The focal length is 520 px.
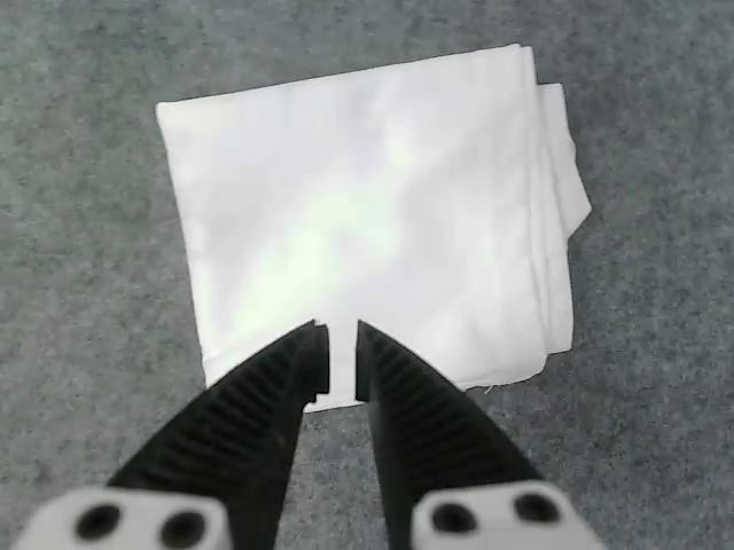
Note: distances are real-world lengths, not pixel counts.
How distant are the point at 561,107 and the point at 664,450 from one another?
0.171 m

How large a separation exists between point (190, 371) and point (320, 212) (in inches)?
3.77

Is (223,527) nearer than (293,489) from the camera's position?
Yes

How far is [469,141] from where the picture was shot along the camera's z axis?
0.230 meters

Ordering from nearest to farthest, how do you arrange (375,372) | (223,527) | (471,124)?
(223,527) < (375,372) < (471,124)

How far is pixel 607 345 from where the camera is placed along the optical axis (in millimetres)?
247

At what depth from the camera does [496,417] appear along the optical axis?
0.249 meters

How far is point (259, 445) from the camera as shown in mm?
91

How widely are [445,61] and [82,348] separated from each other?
0.688 feet

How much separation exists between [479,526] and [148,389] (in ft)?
0.680

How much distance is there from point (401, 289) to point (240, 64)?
0.126 metres

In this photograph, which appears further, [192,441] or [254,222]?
[254,222]

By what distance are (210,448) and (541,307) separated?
0.176m

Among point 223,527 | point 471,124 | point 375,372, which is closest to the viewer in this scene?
point 223,527

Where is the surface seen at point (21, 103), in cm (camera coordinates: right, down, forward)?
(-15.3, -7.4, 23.5)

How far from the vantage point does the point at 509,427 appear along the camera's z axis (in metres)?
0.249

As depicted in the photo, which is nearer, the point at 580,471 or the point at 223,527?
the point at 223,527

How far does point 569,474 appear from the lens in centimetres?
25.2

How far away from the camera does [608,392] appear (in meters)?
0.249

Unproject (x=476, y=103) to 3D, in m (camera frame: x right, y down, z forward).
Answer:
(0.051, -0.072, 0.229)

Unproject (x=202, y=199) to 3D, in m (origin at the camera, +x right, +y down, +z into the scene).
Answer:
(-0.071, -0.031, 0.235)

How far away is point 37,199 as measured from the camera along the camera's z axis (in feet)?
0.778

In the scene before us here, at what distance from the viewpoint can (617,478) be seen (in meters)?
0.252
